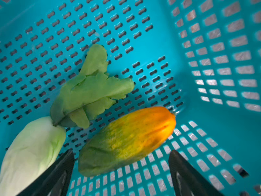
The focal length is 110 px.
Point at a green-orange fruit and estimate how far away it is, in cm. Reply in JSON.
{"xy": [128, 138], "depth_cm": 11.9}
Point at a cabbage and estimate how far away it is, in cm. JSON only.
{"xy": [33, 152], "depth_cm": 12.0}
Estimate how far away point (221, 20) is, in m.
0.09
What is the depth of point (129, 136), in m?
0.12
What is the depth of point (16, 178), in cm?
11.1
